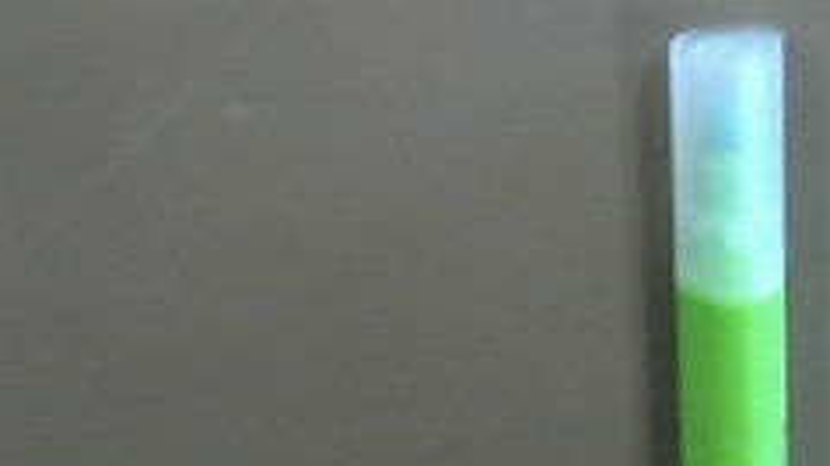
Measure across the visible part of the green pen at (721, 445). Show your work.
Real span ≈ 1.7 cm
Edges: (679, 446), (791, 444)
Apparent span = sqrt((791 - 679)^2 + (446 - 444)^2) = 112 px
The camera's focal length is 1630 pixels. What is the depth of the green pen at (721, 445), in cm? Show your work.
Depth = focal length * real span / apparent span = 1630 * 1.7 / 112 = 24.7 cm
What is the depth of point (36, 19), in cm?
22.5
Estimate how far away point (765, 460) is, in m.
0.243
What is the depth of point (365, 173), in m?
0.234
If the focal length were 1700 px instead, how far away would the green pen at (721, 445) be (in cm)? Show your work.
Depth = focal length * real span / apparent span = 1700 * 1.7 / 112 = 25.8 cm
